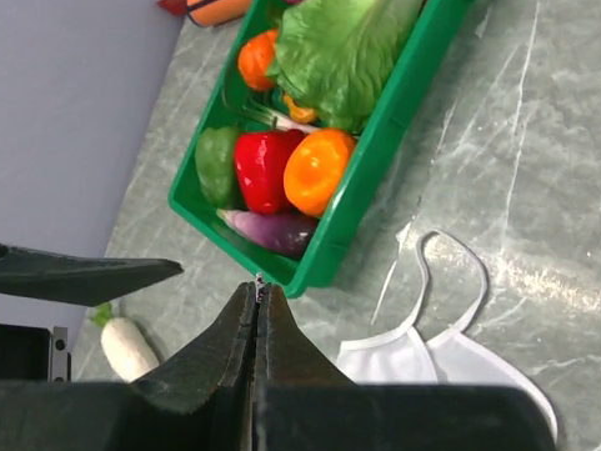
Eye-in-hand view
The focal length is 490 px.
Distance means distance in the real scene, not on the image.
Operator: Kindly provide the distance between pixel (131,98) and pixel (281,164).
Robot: 42.1cm.
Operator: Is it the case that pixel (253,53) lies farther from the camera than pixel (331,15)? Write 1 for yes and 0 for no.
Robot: 1
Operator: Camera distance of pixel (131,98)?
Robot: 79.1cm.
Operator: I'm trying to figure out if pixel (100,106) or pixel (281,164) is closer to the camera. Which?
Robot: Pixel (281,164).
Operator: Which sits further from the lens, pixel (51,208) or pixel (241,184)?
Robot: Pixel (51,208).
